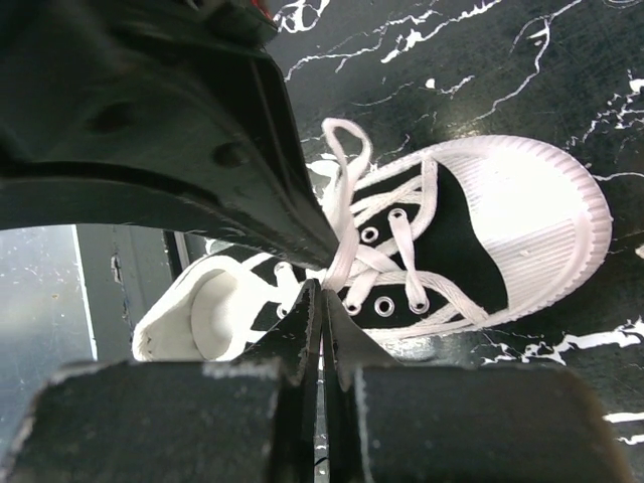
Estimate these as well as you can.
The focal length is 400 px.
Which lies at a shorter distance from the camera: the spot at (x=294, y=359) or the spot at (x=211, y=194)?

The spot at (x=294, y=359)

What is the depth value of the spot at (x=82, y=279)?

39cm

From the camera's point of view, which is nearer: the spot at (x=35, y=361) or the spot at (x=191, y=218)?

The spot at (x=191, y=218)

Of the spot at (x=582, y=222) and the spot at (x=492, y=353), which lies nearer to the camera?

The spot at (x=582, y=222)

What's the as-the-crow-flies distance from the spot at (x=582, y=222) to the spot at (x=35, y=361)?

52cm

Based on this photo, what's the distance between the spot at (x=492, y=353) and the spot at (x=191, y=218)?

17cm

